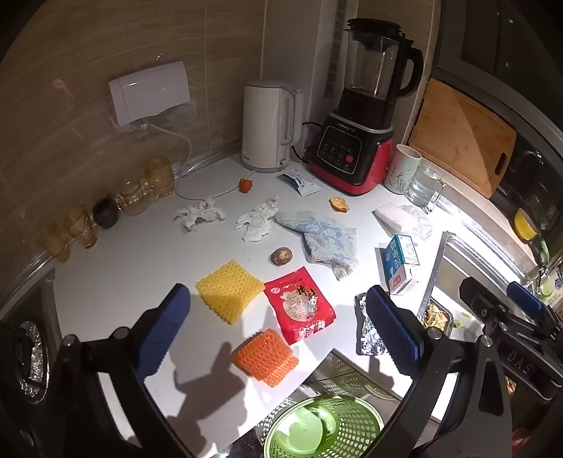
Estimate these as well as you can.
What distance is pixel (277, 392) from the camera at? 0.244 metres
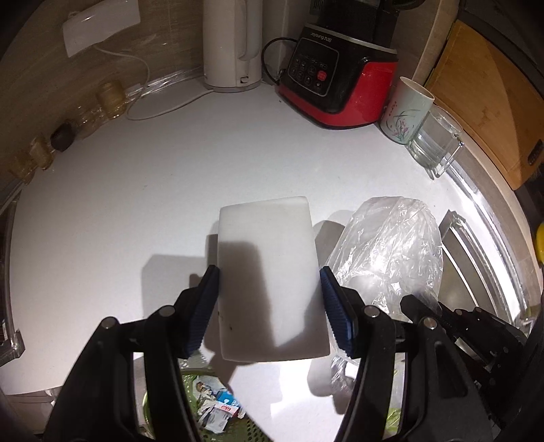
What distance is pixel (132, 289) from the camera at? 0.207 metres
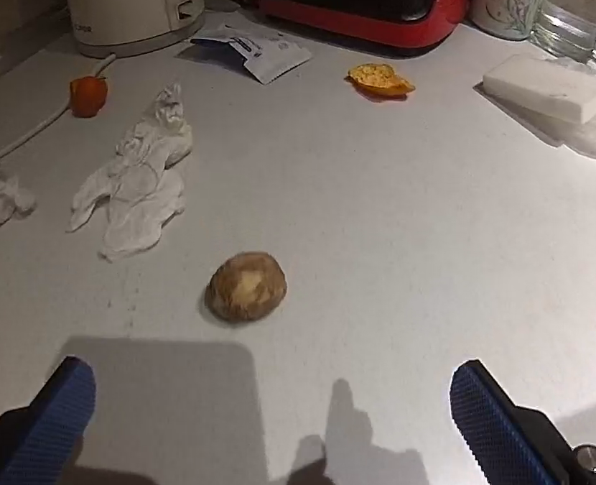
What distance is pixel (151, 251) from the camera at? 0.239 metres
